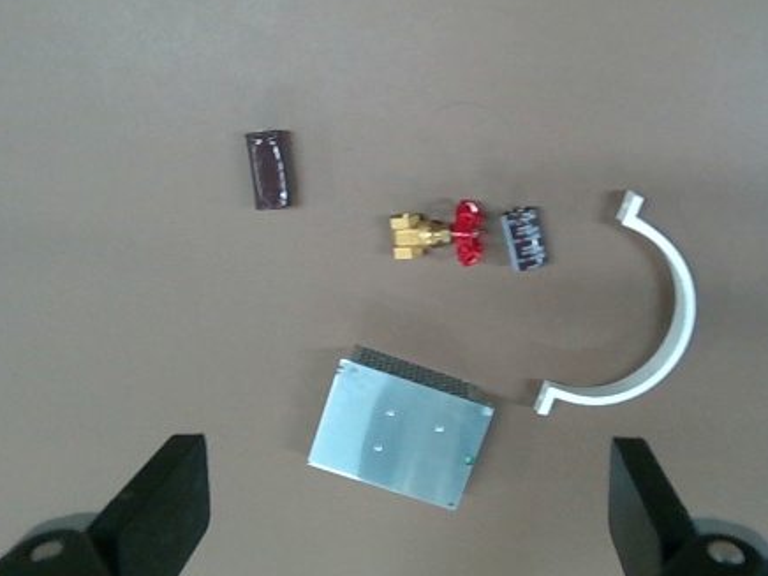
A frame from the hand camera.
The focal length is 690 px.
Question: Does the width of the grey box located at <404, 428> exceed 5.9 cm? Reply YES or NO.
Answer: YES

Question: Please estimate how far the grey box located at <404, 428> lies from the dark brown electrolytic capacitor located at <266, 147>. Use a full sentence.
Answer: The dark brown electrolytic capacitor located at <266, 147> lies at a distance from the grey box located at <404, 428> of about 25.2 cm.

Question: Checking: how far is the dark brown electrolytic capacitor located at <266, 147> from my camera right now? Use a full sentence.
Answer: The range from the camera to the dark brown electrolytic capacitor located at <266, 147> is 53.8 cm.

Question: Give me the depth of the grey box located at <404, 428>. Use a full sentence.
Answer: The grey box located at <404, 428> is at a depth of 55.4 cm.

